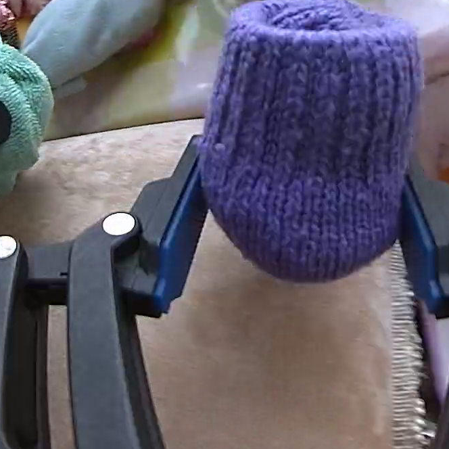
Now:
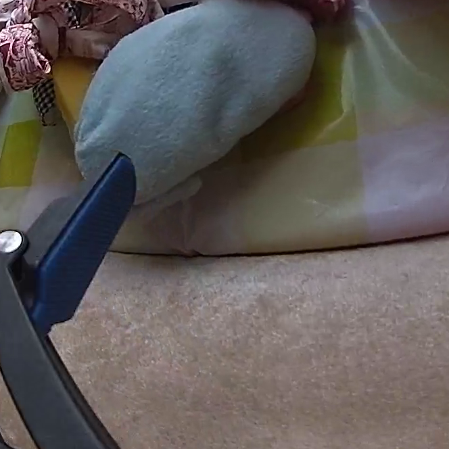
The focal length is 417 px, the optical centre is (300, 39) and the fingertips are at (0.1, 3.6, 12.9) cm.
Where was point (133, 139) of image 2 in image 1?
[46, 49]
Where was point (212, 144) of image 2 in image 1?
[90, 56]
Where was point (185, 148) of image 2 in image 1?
[74, 56]
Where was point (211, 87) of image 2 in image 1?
[93, 22]
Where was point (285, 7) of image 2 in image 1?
out of view
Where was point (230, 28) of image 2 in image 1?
out of view
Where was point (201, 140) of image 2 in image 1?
[84, 52]
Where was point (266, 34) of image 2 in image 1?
out of view
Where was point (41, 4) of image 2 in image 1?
out of view
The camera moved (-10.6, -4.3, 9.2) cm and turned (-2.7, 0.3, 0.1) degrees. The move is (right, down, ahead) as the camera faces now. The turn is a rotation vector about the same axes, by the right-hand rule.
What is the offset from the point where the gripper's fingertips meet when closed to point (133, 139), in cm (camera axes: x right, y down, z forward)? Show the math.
In image 1: (46, 49)
Lens distortion: large, but it has little effect on this depth
Without the rotation = (46, 49) rotated by (2.7, -0.3, -0.1) degrees = (43, 30)
Shift in y = 30 - 139 = -109 px
Pixels from centre = 30 - 39 = -9 px
Depth = (focal length · move down - pixels from centre · move ahead) / shift = (417 · (-4.3) - (-9) · 9.2) / (-109) = (-1793.1 - (-82.8)) / (-109) = -1710.3 / (-109) = 15.7 cm
Right of the camera ≈ -6.8 cm
Down from the camera ≈ 4.1 cm
Offset = (right, down, depth) - fingertips = (-6.8, 4.1, 15.7) - (0.1, 3.6, 12.9) = (-6.9, 0.5, 2.8) cm
Between the fingers? no
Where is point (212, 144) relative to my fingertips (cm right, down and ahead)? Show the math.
In image 1: (90, 56)
Lens distortion: too large to triangulate
Depth ≈ 16.1 cm
Right of the camera ≈ -3.5 cm
Down from the camera ≈ 4.2 cm
Offset = (right, down, depth) - fingertips = (-3.5, 4.2, 16.1) - (0.1, 3.6, 12.9) = (-3.6, 0.6, 3.2) cm
Between the fingers? no
